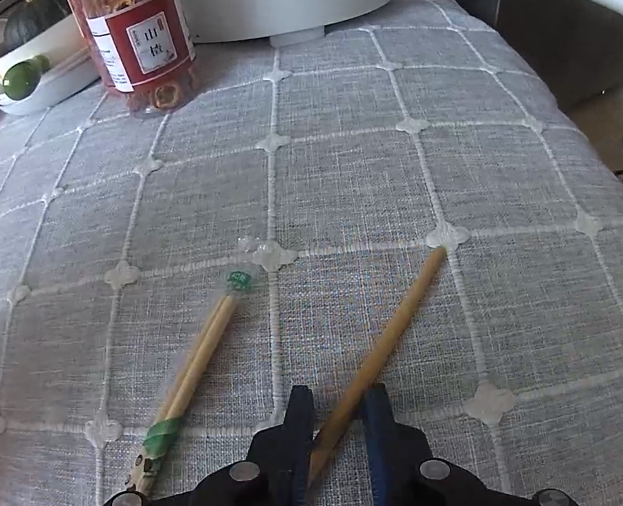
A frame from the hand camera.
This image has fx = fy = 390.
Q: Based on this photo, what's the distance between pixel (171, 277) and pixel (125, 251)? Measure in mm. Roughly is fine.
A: Roughly 33 mm
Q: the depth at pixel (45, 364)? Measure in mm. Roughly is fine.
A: Roughly 142 mm
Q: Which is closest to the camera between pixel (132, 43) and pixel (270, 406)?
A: Pixel (270, 406)
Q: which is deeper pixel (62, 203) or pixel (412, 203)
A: Pixel (62, 203)
